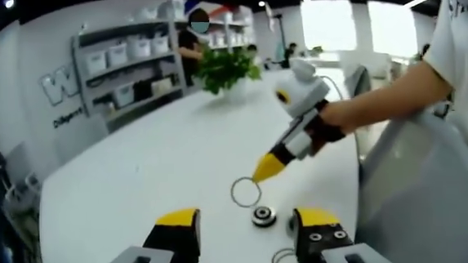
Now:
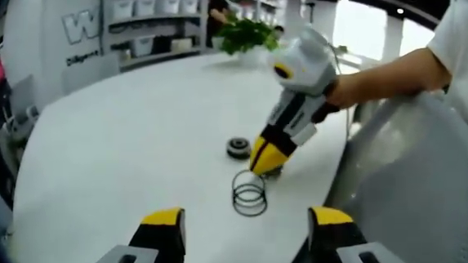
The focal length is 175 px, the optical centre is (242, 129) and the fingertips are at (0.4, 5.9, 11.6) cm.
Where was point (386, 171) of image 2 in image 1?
[401, 196]
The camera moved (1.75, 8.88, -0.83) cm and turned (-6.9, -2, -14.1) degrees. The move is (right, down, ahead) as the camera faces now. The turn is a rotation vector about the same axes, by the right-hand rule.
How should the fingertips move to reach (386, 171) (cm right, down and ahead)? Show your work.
Same point in image 1: (401, 196)
Lens distortion: too large to triangulate
Depth by eye: about 19.9 cm
Right of the camera: about 22.6 cm
Down from the camera: about 6.6 cm
Offset = (right, down, depth) - fingertips = (22.6, 6.6, 19.9) - (0.4, 5.9, 11.6) = (22.2, 0.7, 8.3) cm
Between the fingers? no
